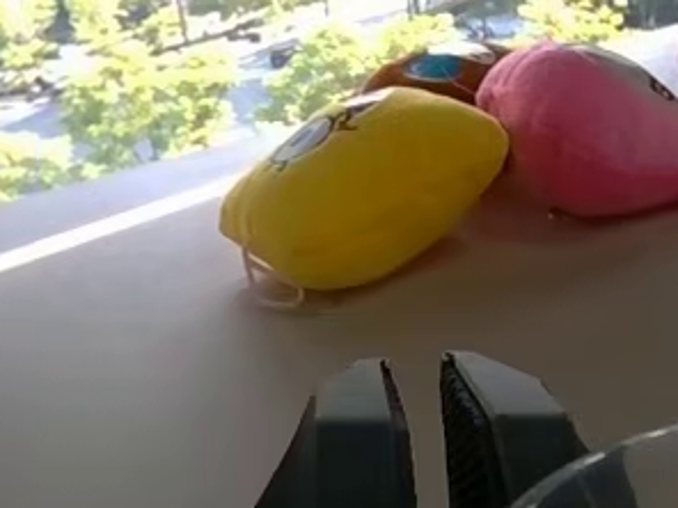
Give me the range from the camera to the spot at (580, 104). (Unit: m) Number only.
0.302
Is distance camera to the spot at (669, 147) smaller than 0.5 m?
Yes
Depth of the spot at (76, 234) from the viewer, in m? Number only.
0.407
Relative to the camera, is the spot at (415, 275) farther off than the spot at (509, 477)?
Yes
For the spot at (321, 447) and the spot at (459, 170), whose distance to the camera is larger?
spot at (459, 170)
